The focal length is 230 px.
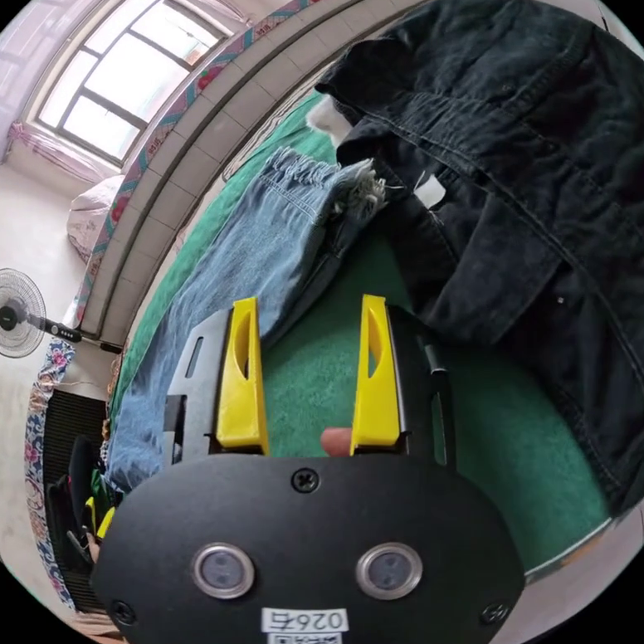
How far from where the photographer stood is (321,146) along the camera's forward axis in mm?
410

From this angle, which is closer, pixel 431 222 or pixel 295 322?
pixel 431 222

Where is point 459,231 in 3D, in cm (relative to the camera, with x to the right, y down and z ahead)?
(12.8, -8.1, 18.5)

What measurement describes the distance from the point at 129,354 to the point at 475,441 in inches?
55.94

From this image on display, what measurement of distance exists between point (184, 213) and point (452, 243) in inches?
77.96

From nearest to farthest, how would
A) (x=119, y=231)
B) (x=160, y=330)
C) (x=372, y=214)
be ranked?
1. (x=372, y=214)
2. (x=160, y=330)
3. (x=119, y=231)

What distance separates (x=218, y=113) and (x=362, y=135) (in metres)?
1.67

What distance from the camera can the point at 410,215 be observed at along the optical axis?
0.750 feet

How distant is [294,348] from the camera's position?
303 mm

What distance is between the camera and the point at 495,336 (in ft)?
0.46

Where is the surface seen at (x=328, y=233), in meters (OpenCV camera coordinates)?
(0.008, -0.106, 0.268)

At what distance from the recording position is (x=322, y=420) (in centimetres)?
25.3

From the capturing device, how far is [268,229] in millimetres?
405

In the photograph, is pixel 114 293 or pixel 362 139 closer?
pixel 362 139

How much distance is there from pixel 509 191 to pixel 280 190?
380 mm

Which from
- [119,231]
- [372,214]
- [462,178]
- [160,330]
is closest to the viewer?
[462,178]

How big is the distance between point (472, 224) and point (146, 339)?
111.2 cm

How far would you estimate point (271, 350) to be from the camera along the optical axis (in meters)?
0.33

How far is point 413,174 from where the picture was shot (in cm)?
22.3

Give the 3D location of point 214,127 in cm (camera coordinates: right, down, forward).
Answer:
(-76.1, -136.5, 118.8)

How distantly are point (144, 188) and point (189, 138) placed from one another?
0.50 m

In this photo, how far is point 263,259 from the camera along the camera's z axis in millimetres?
387

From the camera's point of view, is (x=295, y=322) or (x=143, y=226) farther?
(x=143, y=226)
